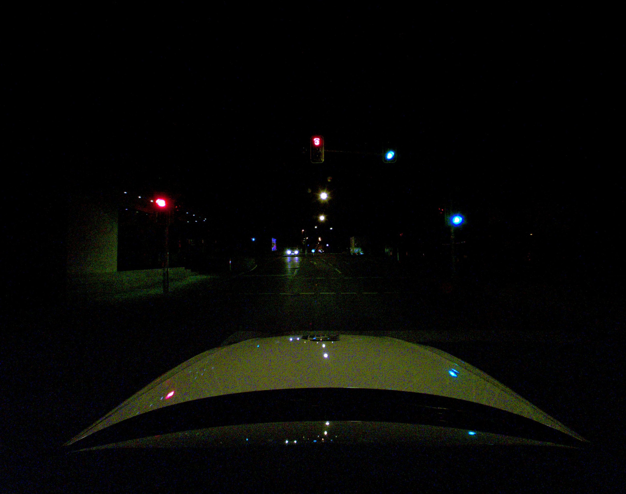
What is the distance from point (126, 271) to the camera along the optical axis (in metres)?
8.16

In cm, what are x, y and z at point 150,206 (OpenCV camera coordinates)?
(-659, -152, 922)

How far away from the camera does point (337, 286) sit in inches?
358

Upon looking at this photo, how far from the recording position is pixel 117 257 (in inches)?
306

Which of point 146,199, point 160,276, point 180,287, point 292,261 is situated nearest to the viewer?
point 146,199

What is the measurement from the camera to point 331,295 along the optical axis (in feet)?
24.4

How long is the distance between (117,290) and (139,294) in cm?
91

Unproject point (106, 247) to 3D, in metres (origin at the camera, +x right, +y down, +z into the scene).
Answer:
(-6.69, 0.07, 7.42)

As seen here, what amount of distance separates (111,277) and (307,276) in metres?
7.92

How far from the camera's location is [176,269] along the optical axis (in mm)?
11005

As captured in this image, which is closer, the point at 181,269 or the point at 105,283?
the point at 105,283

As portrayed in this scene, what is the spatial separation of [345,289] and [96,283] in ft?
25.5

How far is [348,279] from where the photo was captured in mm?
10979

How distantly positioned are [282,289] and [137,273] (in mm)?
5429

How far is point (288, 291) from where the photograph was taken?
8.32 metres

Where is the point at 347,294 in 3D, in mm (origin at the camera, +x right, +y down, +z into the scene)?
(972, 1558, 7482)

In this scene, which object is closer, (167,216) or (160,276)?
(167,216)

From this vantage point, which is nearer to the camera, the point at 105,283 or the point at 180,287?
the point at 105,283

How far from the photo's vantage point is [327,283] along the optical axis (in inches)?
385

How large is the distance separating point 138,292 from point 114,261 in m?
1.26

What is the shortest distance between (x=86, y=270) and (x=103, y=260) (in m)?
0.59

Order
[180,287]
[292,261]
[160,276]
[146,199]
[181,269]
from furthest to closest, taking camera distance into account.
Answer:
[292,261]
[181,269]
[160,276]
[180,287]
[146,199]

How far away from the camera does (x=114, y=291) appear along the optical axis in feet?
25.2
